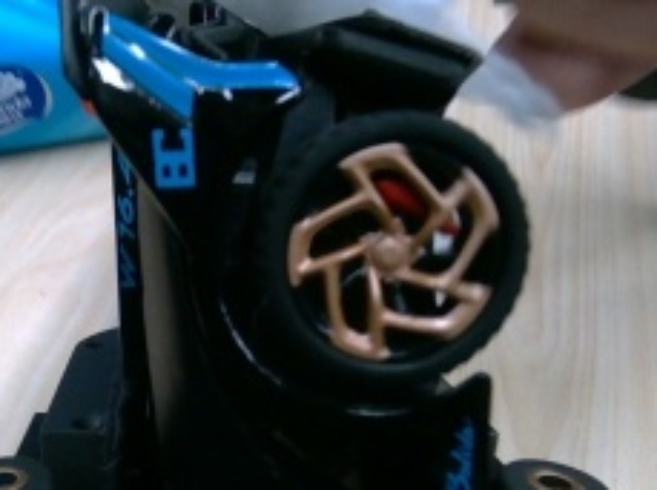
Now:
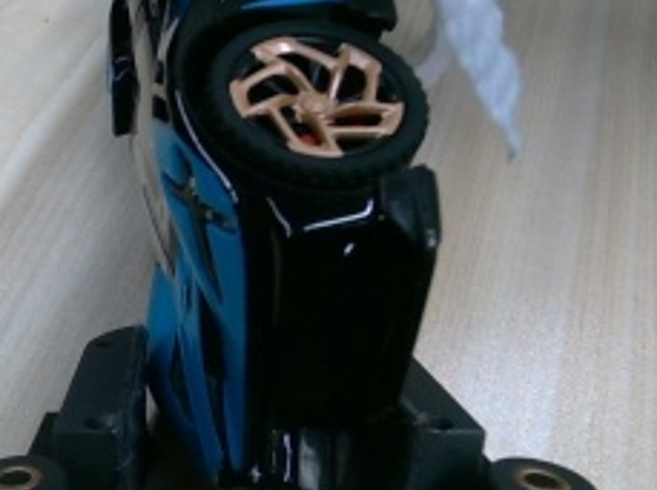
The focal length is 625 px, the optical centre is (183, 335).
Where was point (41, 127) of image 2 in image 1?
[41, 376]
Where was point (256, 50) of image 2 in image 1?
moved
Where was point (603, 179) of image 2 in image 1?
hidden
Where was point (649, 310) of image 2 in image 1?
hidden
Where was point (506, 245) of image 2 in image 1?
hidden
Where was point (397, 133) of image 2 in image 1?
on the gripper
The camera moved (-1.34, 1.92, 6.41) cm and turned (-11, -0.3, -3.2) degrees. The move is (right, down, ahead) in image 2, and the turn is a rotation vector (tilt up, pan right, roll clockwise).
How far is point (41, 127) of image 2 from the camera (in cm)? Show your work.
Same point in image 1: (41, 376)
Lens distortion: small
Corrected for the turn = (41, 376) rotated by (11, 0.3, 3.2) degrees = (45, 248)
Disparity in y = 248 − 127 = 121 px
Pixels from centre = 248 − 335 = -87 px
Depth = (focal length × move down − pixels from centre × move ahead) / disparity = (625 × 1.92 − (-87) × 6.41) / 121 = (1200 − (-557.67)) / 121 = 1757.67 / 121 = 14.5 cm
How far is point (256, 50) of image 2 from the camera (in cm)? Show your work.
Same point in image 1: it moved, so can't triangulate
Depth ≈ 6.9 cm
